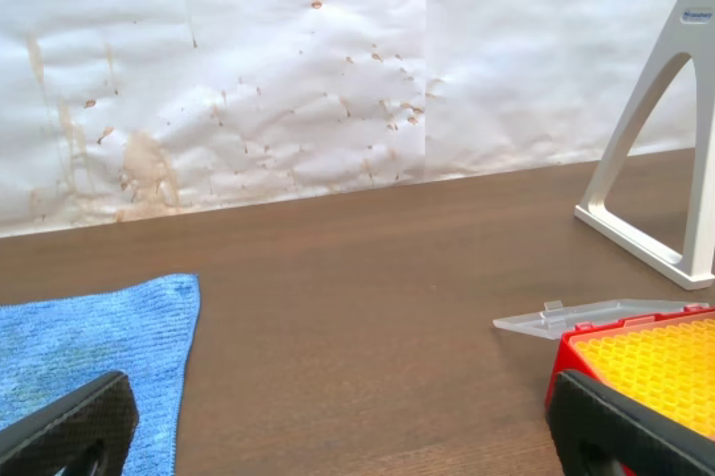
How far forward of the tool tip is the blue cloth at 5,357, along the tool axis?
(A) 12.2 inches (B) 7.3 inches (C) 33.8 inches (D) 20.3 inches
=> B
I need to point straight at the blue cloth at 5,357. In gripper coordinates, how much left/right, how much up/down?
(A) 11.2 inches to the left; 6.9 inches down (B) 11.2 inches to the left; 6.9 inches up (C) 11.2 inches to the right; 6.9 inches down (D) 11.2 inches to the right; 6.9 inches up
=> A
